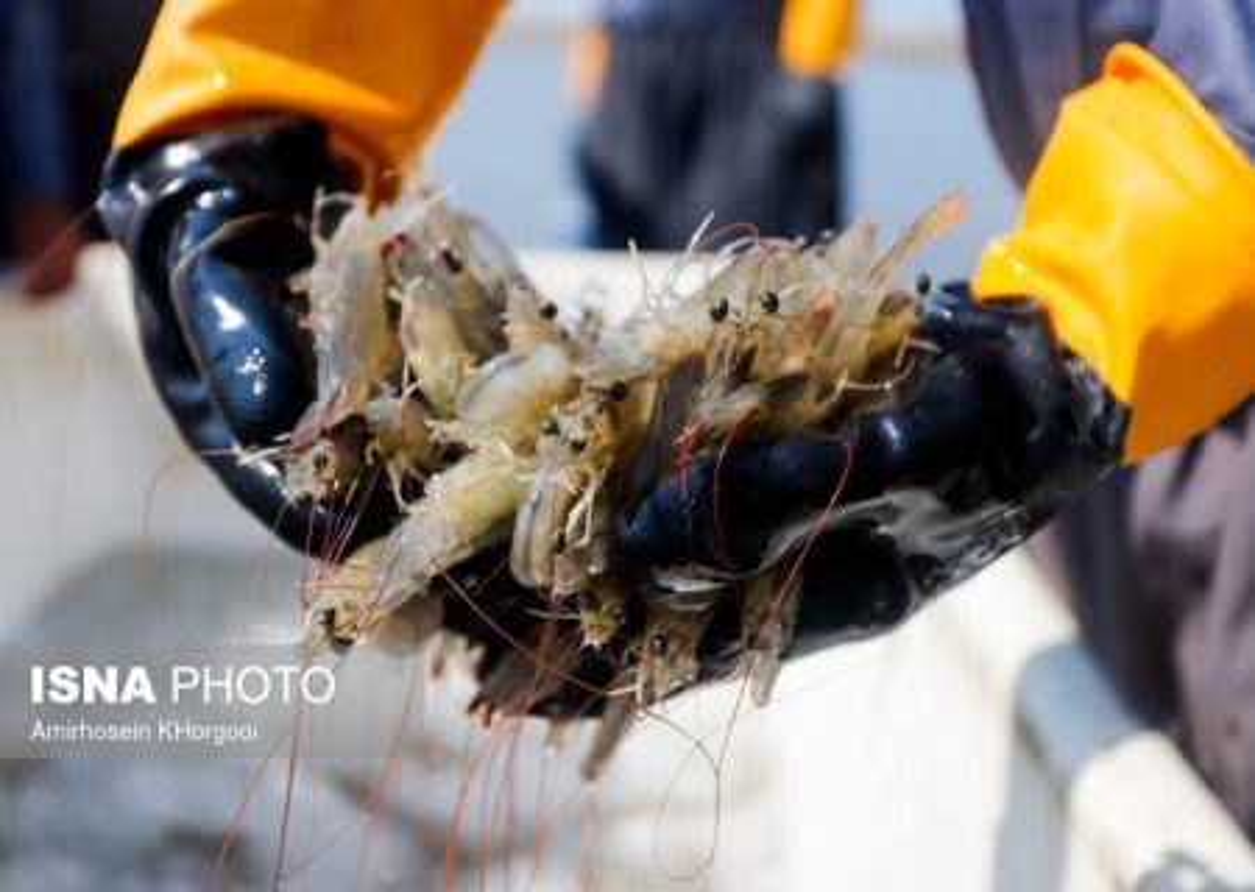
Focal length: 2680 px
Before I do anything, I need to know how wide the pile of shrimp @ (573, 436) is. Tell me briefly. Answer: Somewhere near 20.6 centimetres.
